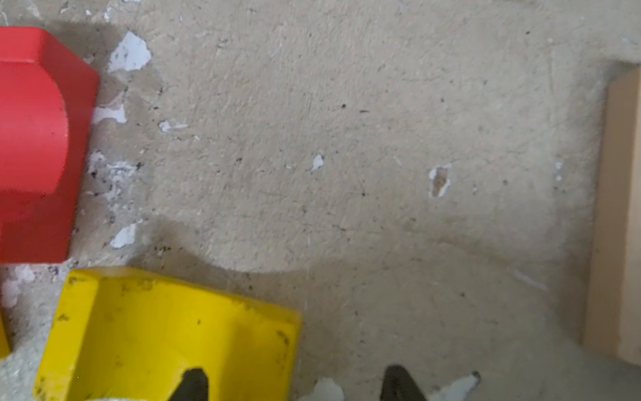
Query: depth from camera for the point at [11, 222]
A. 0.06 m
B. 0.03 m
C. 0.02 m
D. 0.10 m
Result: D
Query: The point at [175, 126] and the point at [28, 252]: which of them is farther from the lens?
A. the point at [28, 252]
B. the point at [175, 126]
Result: B
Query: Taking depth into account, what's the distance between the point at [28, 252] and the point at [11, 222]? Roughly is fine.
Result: 0.01 m
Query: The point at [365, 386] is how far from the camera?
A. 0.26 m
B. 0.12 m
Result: B
